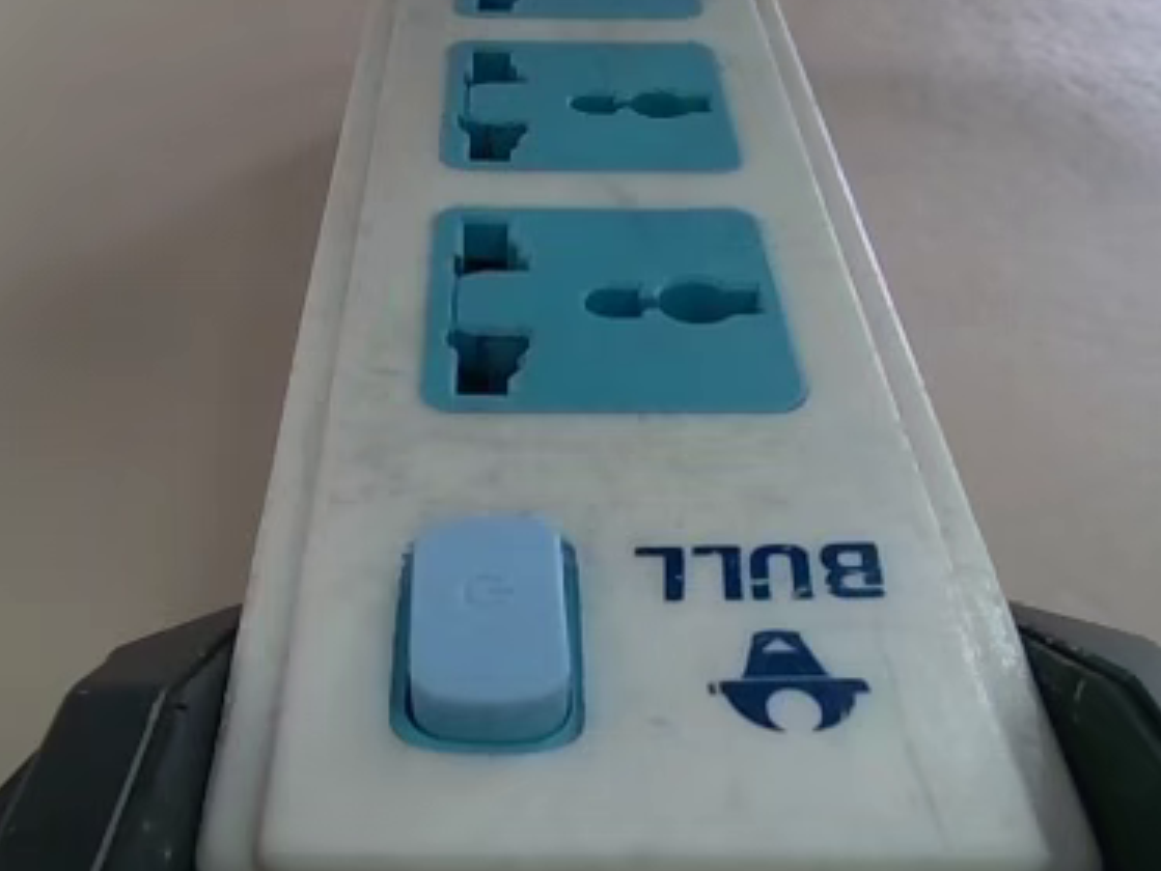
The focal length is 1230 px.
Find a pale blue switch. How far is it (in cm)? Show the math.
Location: (484, 601)
Edge pixels: (407, 636), (569, 625)
Size in the image = sqrt((569 - 407)^2 + (636 - 625)^2) = 162 px
Real size: about 1.1 cm
Distance = focal length * real size / size in the image = 1230 * 1.1 / 162 = 8.4 cm
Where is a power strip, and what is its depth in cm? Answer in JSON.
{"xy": [636, 748], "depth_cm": 7.9}
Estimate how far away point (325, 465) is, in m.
0.098
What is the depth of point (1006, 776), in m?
0.077
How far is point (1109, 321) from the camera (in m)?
0.171
